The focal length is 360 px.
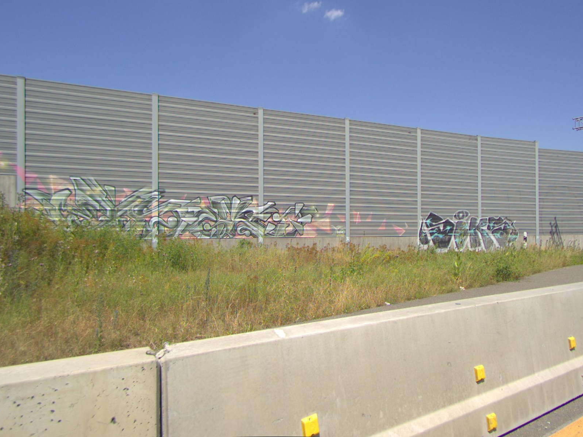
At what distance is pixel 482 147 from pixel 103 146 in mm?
17982

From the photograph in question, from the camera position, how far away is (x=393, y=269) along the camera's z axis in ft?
31.1

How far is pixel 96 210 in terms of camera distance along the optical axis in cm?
1188

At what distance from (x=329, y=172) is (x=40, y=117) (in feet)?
34.9

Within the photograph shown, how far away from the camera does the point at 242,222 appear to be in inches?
548

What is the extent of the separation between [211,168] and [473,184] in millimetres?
13612

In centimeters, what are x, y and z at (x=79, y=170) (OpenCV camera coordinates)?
(-702, -153, 1169)

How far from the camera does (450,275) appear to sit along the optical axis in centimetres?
936

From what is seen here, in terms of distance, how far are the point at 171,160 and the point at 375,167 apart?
29.4ft

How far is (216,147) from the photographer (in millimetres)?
13538

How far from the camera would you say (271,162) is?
1448cm

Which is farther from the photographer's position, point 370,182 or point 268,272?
point 370,182

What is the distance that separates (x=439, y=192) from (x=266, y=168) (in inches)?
363

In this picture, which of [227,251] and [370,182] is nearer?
[227,251]

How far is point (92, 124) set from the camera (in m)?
11.9

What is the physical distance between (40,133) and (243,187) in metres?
6.89

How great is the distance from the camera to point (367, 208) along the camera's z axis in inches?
642

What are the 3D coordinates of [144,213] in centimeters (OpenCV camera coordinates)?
(-520, -16, 1248)

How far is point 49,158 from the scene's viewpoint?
446 inches

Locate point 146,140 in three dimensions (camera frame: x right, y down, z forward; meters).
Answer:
(-5.13, -2.67, 12.53)

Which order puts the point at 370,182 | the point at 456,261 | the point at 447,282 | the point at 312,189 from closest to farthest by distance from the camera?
the point at 447,282, the point at 456,261, the point at 312,189, the point at 370,182

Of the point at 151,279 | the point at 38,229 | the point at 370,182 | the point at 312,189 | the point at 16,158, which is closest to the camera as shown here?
the point at 151,279

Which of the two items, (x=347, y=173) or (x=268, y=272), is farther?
(x=347, y=173)
